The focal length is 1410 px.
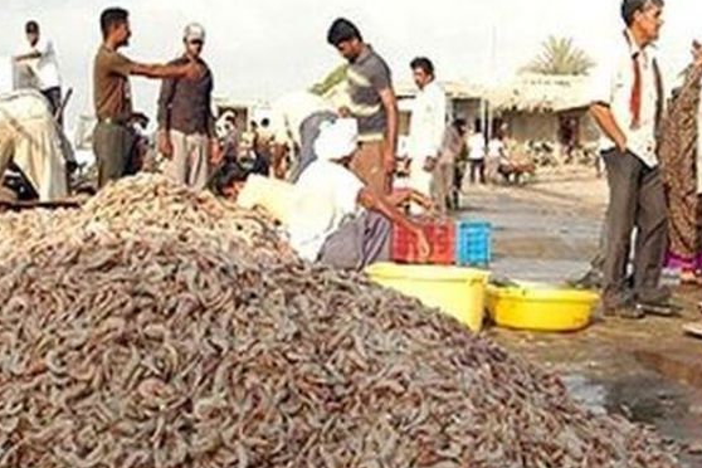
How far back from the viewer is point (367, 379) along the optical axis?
3609mm

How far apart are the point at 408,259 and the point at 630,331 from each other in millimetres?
1988

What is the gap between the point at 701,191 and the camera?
9.81 m

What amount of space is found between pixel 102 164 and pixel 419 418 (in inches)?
334

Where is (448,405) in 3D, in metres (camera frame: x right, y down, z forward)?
(0.24, 0.43, 3.52)

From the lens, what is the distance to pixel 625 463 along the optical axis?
3.82 meters

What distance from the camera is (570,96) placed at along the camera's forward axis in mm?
44768

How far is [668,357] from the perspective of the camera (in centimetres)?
701

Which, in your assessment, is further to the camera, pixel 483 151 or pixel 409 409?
pixel 483 151

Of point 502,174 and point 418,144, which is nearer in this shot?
point 418,144

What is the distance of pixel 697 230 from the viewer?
34.8ft

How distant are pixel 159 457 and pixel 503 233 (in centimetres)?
1379

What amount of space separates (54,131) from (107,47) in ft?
5.84

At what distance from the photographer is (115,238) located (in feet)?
14.2

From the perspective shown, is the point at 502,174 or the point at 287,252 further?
the point at 502,174

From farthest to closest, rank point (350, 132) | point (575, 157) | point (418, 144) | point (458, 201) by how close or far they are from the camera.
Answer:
1. point (575, 157)
2. point (458, 201)
3. point (418, 144)
4. point (350, 132)

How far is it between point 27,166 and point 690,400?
527 centimetres

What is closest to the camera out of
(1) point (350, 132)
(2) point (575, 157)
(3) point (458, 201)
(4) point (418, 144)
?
(1) point (350, 132)

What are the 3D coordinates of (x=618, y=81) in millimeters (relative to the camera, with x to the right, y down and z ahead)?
(1593, -910, 8319)

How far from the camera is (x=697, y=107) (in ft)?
33.1

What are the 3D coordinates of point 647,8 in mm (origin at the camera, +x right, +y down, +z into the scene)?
(1775, -1351, 8337)

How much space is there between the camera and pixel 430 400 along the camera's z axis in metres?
3.52

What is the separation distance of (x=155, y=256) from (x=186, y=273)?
186mm
